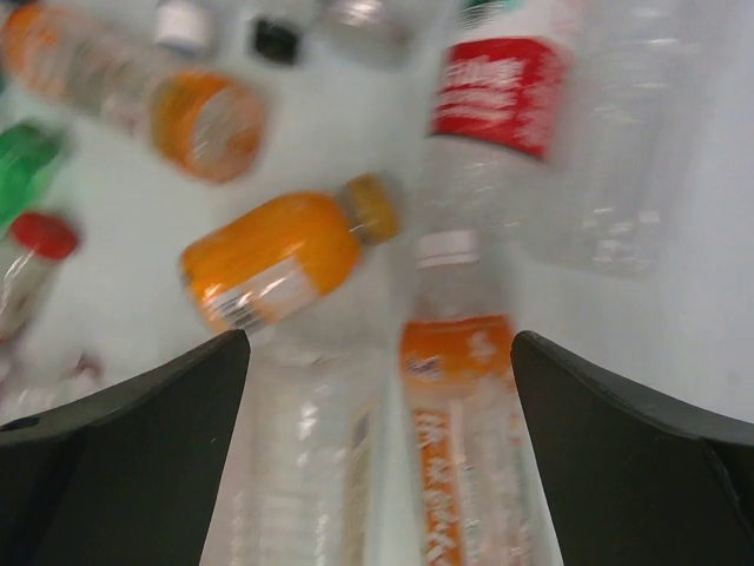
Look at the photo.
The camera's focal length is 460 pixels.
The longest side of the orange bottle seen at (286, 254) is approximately 0.11 m.
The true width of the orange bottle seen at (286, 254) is 0.06 m.
